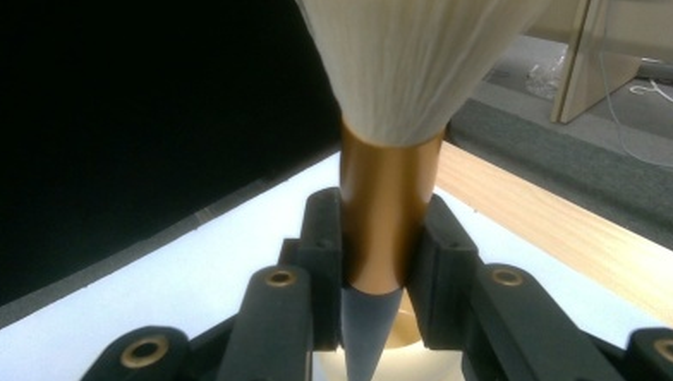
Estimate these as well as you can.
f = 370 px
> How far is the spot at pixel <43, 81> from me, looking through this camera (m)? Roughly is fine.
~0.45 m
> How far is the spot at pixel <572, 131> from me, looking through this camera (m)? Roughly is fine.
~1.55 m
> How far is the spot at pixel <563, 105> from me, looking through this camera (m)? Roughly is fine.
~1.55 m
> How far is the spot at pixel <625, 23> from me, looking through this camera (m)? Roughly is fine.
~1.28 m
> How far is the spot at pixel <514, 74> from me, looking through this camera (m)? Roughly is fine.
~1.98 m
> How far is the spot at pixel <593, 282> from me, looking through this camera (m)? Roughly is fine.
~0.31 m
